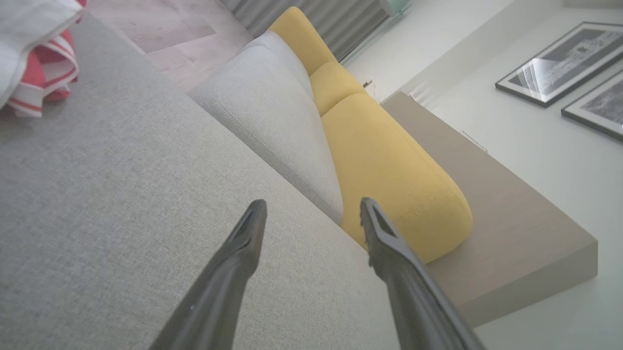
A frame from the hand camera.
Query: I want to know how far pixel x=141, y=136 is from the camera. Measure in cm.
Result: 24.4 centimeters.
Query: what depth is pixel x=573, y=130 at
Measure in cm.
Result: 108.6 centimeters.
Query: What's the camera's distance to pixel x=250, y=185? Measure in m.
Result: 0.351 meters.
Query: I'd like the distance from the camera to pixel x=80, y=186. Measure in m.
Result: 0.171 meters.
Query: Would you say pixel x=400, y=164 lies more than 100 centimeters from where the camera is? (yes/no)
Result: No.
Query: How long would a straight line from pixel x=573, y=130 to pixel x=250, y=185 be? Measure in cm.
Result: 156.8 centimeters.
